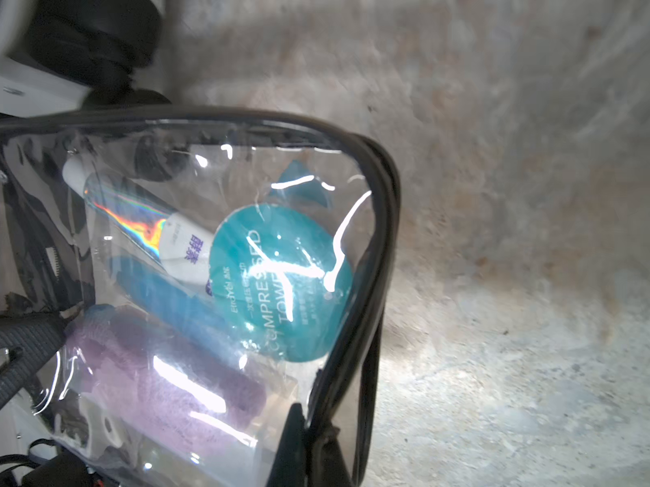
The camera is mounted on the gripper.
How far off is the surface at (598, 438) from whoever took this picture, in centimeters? 13.4 cm.
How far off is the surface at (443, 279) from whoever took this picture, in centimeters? 15.4 cm.
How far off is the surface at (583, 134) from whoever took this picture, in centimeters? 12.9 cm.
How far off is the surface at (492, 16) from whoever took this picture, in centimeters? 13.8 cm.
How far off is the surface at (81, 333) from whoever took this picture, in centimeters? 13.7 cm.
